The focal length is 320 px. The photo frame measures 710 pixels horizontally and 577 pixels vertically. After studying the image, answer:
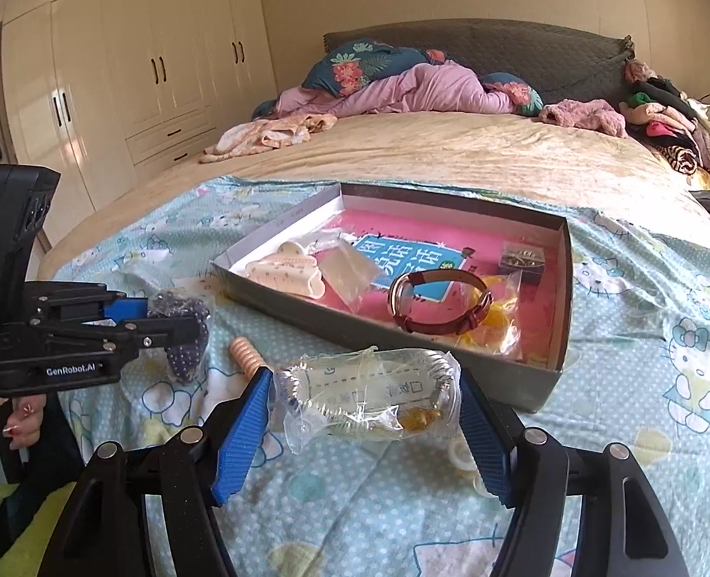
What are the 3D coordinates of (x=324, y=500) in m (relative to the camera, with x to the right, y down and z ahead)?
(-0.018, 0.117, 0.144)

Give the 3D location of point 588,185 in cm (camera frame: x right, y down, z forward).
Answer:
(44.8, -20.2, 45.8)

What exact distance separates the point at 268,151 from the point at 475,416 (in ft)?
3.558

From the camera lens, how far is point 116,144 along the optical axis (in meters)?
1.488

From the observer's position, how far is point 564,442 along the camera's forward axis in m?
0.140

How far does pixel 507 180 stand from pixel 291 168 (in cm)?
45.8

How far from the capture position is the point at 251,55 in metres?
2.155

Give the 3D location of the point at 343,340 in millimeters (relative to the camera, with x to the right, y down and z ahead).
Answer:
(-8, 37, 223)

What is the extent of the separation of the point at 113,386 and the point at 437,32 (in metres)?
2.291

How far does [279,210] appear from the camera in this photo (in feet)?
1.515

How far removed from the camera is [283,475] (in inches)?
6.24

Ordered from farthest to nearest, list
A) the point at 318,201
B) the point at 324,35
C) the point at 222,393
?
the point at 324,35 → the point at 318,201 → the point at 222,393

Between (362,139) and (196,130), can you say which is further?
(196,130)

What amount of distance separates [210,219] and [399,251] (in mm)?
340

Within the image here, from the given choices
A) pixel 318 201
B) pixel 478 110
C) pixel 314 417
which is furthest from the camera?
pixel 478 110

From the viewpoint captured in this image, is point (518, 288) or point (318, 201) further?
point (318, 201)

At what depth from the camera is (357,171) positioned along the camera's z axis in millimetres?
574

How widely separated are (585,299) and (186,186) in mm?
936

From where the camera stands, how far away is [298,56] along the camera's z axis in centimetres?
221.8

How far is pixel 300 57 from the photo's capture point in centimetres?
221.4

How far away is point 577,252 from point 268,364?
0.333 m

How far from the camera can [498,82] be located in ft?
3.704

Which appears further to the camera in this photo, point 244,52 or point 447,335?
point 244,52
